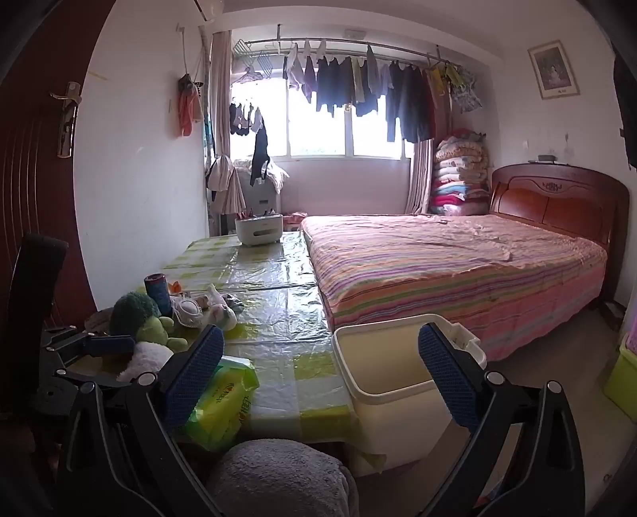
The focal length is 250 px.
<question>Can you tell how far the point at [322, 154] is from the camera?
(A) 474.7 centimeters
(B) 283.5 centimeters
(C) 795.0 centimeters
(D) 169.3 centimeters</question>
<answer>B</answer>
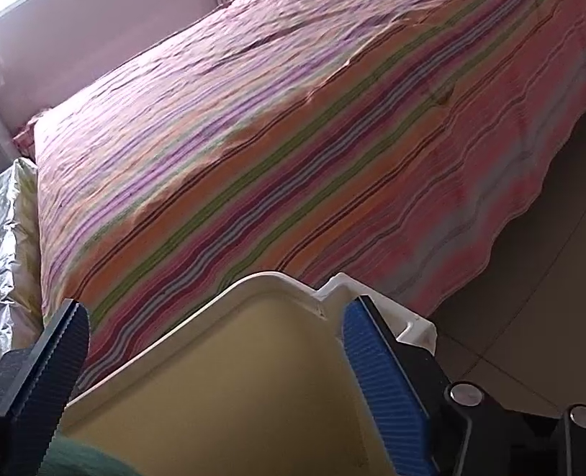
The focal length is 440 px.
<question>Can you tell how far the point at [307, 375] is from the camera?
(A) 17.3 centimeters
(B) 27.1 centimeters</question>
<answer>B</answer>
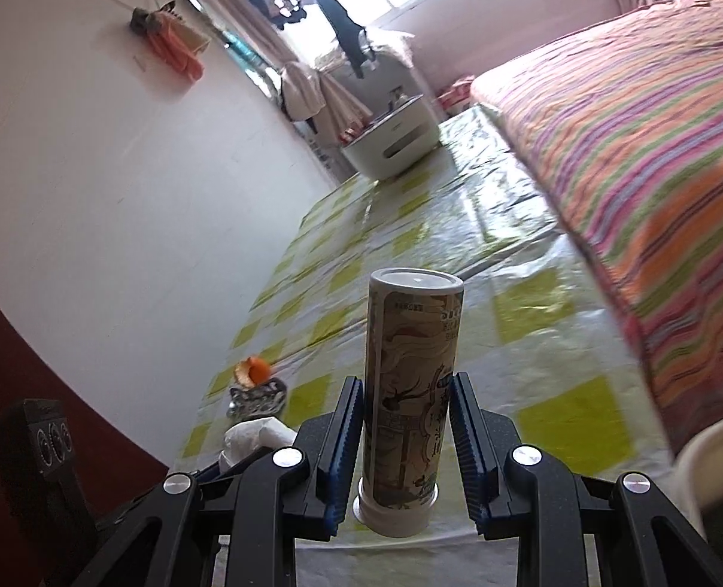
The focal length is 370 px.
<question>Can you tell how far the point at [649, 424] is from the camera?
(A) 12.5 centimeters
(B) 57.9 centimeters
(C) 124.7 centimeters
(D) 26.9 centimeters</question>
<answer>A</answer>
